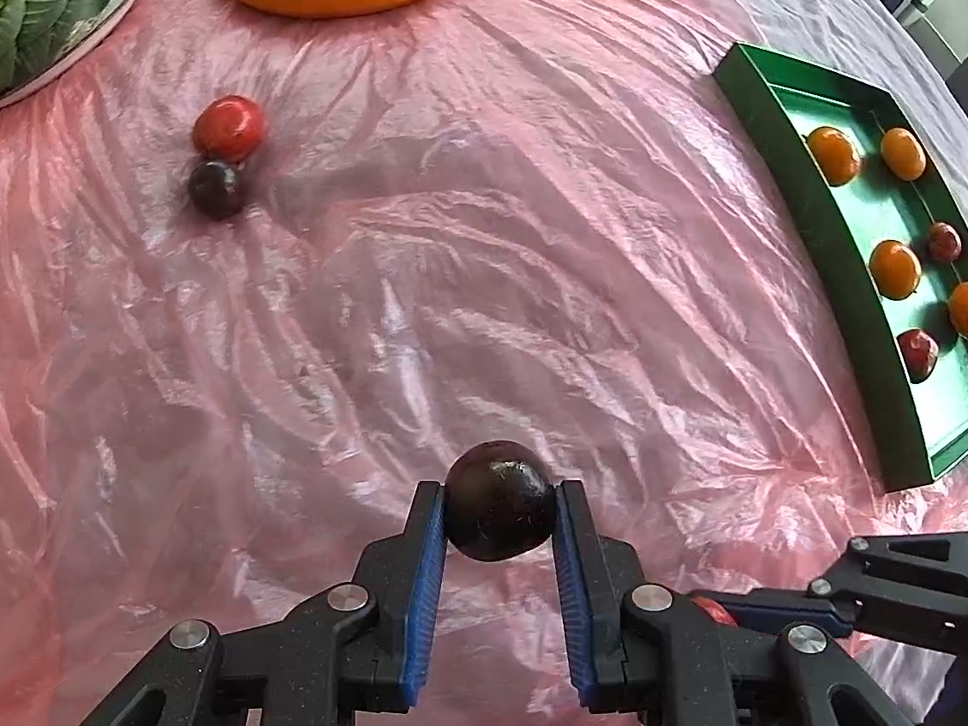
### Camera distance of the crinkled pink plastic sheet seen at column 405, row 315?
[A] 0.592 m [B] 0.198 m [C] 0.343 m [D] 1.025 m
[B] 0.198 m

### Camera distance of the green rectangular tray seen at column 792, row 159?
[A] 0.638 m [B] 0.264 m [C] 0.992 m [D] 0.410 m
[B] 0.264 m

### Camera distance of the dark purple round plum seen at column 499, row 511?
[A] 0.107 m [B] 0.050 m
[A] 0.107 m

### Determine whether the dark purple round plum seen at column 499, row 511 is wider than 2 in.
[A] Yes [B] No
[B] No

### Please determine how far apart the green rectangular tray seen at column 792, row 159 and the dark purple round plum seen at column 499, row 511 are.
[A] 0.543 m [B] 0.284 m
[B] 0.284 m

